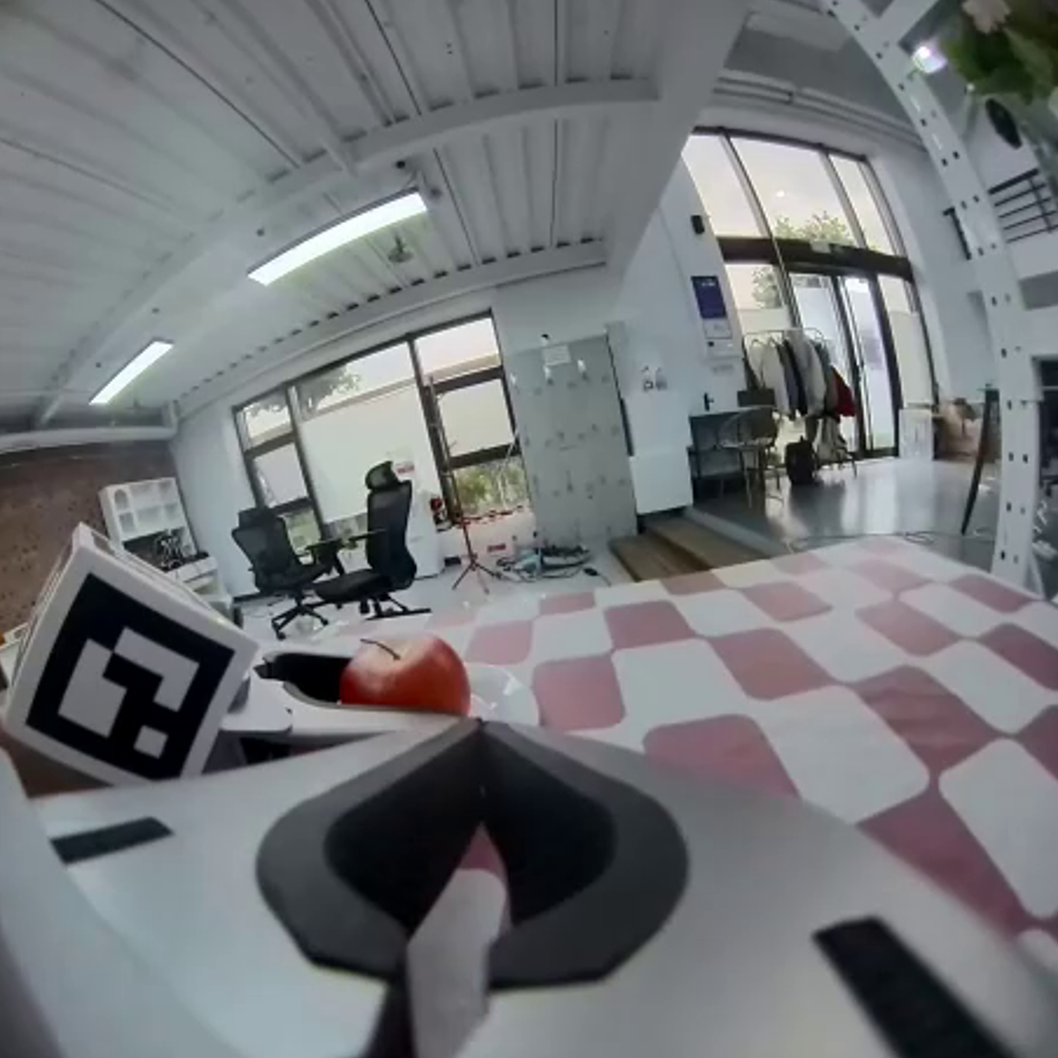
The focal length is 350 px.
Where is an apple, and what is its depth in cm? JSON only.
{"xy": [417, 672], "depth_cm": 18.3}
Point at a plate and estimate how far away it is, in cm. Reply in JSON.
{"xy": [499, 698], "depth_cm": 24.6}
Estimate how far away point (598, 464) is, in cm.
283.2
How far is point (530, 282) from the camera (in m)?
2.845
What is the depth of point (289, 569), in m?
2.890
